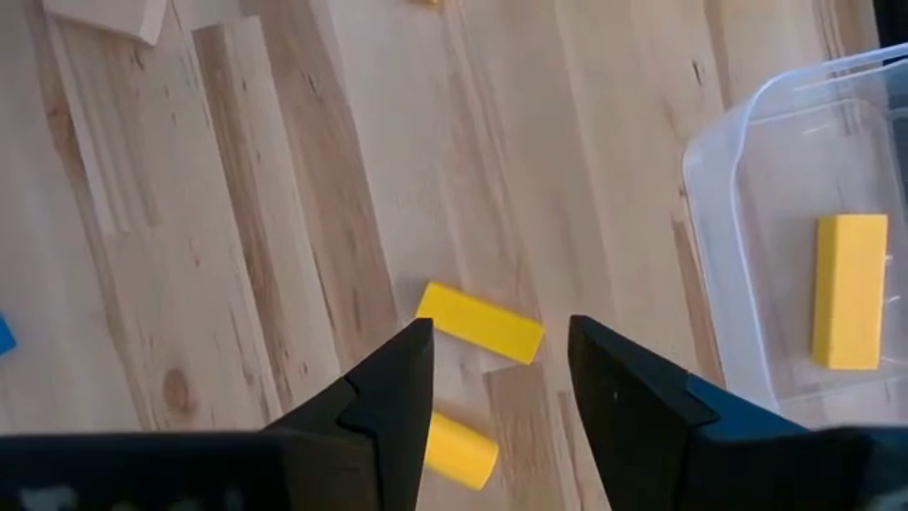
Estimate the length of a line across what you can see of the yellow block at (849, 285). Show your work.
Physical size ≈ 9.1 cm
Edges: (846, 370), (852, 214)
Size in the image = √((852 - 846)² + (370 - 214)²) = 156 px
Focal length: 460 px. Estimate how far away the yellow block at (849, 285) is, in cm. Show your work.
Depth = focal length × physical size / size in the image = 460 × 9.1 / 156 = 26.8 cm
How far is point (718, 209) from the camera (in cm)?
28.4
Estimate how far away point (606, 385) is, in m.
0.083
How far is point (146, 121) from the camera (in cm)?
28.9
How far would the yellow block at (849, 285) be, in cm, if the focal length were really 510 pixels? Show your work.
Depth = focal length × physical size / size in the image = 510 × 9.1 / 156 = 29.8 cm
